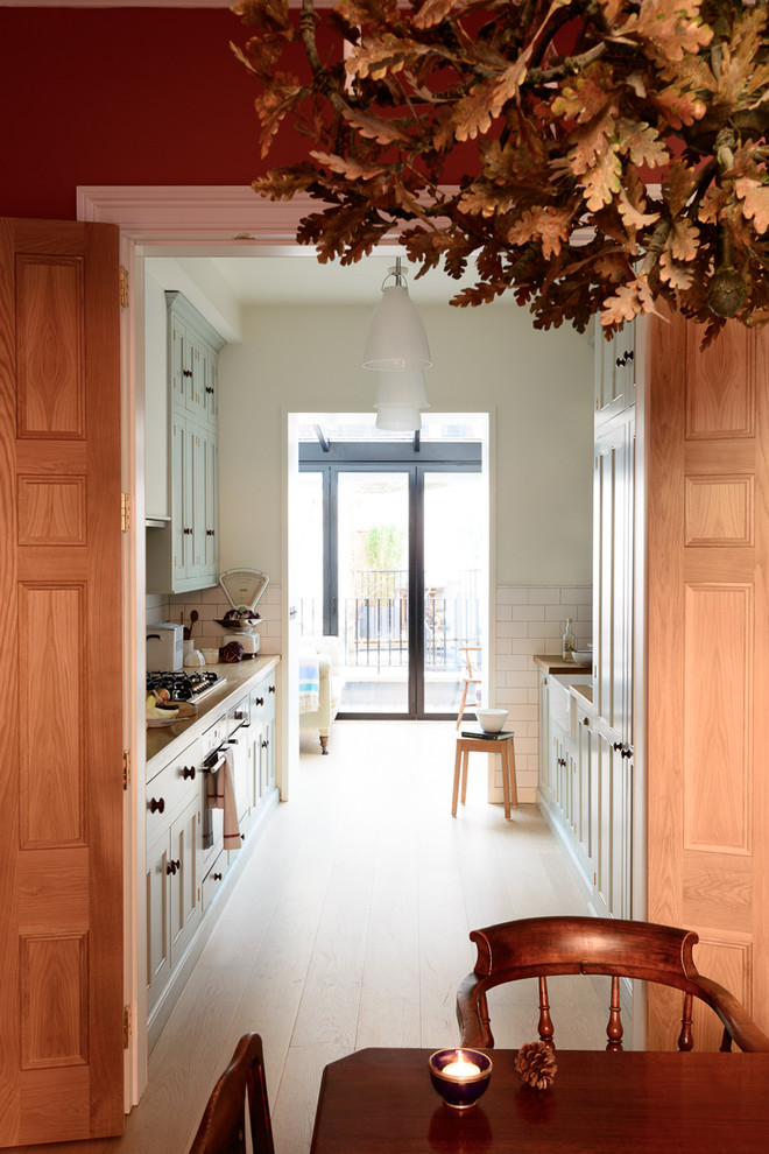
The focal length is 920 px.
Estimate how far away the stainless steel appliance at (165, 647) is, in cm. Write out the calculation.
Opposite edges: (164, 622), (164, 671)
Real size ≈ 25.7 cm
Apparent size = 671 − 622 = 49 px
Depth = focal length × real size ÷ apparent size = 920 × 25.7 ÷ 49 = 482.5 cm
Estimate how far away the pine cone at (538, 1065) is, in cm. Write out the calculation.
Opposite edges: (539, 1040), (539, 1089)
Real size ≈ 7.1 cm
Apparent size = 1089 − 1040 = 49 px
Depth = focal length × real size ÷ apparent size = 920 × 7.1 ÷ 49 = 133.3 cm
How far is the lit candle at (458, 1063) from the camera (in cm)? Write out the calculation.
Opposite edges: (454, 1055), (479, 1075)
Real size ≈ 4.4 cm
Apparent size = √((479 − 454)² + (1075 − 1055)²) = 32 px
Depth = focal length × real size ÷ apparent size = 920 × 4.4 ÷ 32 = 126.5 cm
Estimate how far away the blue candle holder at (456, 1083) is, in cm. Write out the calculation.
Opposite edges: (428, 1070), (492, 1070)
Real size ≈ 8.6 cm
Apparent size = 492 − 428 = 64 px
Depth = focal length × real size ÷ apparent size = 920 × 8.6 ÷ 64 = 123.6 cm
